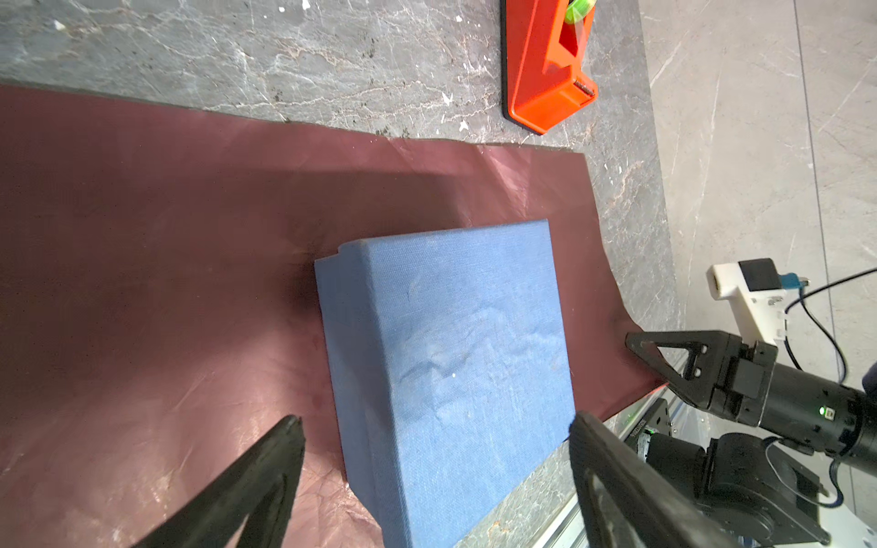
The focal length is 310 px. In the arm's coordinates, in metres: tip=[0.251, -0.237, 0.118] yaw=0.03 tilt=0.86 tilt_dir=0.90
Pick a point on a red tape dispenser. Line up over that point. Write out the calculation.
Red tape dispenser: pixel (546, 27)
Spot straight below the gripper: (375, 405)
Offset right in the image ≈ 0.156 m
Offset up in the image ≈ 0.262 m
Image right, in the arm's axes = (cos(yaw), sin(yaw)) = (cos(0.03), sin(0.03)) = (1.000, 0.030)
Image up, in the arm's axes = (-sin(yaw), cos(yaw)) = (-0.030, 1.000)
Move = offset right × image right + offset up × image up = 0.156 × (1.000, 0.030) + 0.262 × (-0.030, 1.000) = (0.148, 0.267) m
Target = tip + move = (0.251, -0.237) + (0.148, 0.267) = (0.399, 0.030) m
Distance to move = √(0.148² + 0.267²) = 0.305 m
Lined up to begin with (within 0.02 m)? 0.305 ≥ 0.02, so no
